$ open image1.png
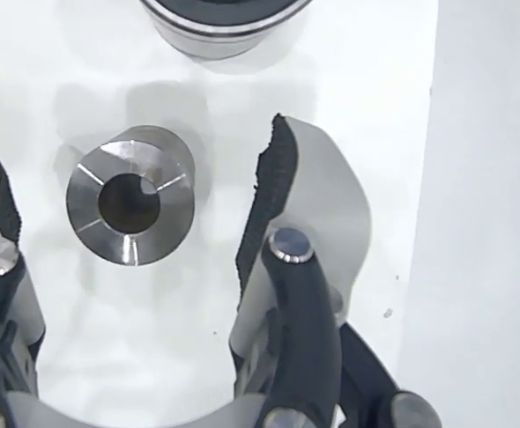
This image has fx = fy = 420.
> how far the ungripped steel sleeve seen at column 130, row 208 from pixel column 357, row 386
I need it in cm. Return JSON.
{"value_cm": 6.9}
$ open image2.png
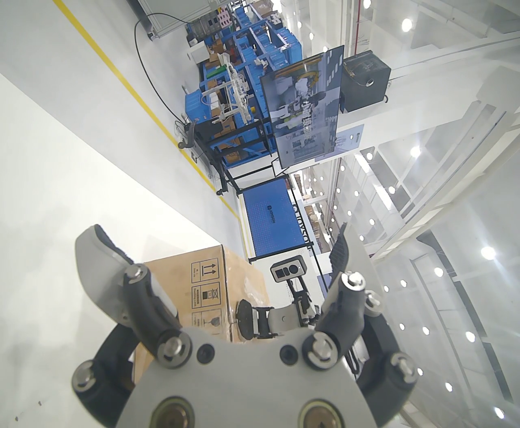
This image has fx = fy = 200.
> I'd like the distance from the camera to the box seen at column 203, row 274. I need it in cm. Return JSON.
{"value_cm": 31.0}
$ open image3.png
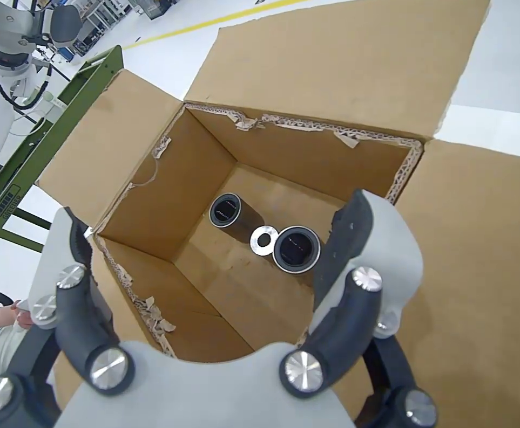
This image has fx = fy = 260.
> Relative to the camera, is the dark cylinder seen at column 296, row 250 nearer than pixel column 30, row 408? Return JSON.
{"value": false}
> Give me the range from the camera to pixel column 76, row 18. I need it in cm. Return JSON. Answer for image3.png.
{"value_cm": 28.5}
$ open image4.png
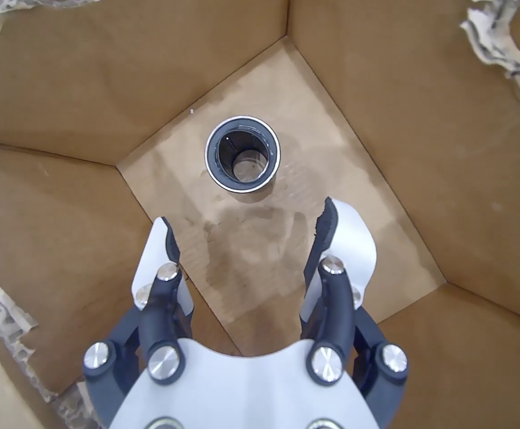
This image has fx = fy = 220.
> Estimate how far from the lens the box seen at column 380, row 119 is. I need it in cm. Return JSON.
{"value_cm": 15.7}
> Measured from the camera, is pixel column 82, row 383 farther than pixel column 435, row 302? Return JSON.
{"value": false}
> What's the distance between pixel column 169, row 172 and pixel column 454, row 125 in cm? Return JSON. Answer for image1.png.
{"value_cm": 76.2}
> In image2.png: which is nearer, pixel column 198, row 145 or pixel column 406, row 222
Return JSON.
{"value": "pixel column 198, row 145"}
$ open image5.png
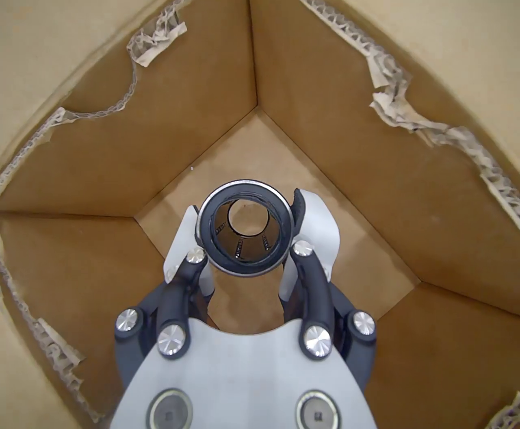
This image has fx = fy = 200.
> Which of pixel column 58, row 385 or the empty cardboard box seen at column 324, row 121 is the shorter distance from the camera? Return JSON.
{"value": "pixel column 58, row 385"}
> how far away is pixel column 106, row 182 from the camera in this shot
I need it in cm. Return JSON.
{"value_cm": 16.6}
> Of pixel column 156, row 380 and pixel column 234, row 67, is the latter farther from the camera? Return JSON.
{"value": true}
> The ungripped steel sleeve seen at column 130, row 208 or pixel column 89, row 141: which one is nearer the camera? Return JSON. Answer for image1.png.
{"value": "ungripped steel sleeve seen at column 130, row 208"}
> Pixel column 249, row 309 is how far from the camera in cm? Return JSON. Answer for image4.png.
{"value_cm": 21.9}
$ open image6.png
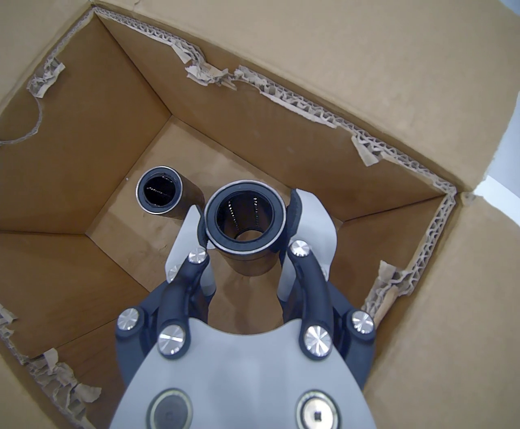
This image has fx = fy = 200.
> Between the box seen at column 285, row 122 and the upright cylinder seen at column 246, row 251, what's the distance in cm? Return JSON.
{"value_cm": 8.9}
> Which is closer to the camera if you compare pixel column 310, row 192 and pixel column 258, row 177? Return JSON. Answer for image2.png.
{"value": "pixel column 258, row 177"}
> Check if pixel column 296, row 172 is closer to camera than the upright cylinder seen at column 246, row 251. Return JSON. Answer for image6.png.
{"value": false}
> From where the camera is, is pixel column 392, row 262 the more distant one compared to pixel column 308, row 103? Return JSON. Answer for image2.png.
{"value": true}
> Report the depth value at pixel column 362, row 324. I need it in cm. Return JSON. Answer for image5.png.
{"value_cm": 6.4}
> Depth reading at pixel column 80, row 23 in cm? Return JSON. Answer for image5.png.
{"value_cm": 8.7}
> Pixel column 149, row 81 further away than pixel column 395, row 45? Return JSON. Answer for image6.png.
{"value": true}
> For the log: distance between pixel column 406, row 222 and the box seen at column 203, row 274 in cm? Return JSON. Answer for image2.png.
{"value_cm": 580.4}
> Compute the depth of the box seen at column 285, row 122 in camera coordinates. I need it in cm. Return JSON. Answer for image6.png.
{"value_cm": 13.0}
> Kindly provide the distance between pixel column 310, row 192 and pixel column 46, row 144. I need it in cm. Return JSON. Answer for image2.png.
{"value_cm": 576.7}
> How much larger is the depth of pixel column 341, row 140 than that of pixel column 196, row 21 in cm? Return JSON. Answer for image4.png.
{"value_cm": 7.2}
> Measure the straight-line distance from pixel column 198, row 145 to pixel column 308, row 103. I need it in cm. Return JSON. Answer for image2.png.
{"value_cm": 150.6}
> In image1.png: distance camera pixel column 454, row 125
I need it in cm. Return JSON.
{"value_cm": 77.4}
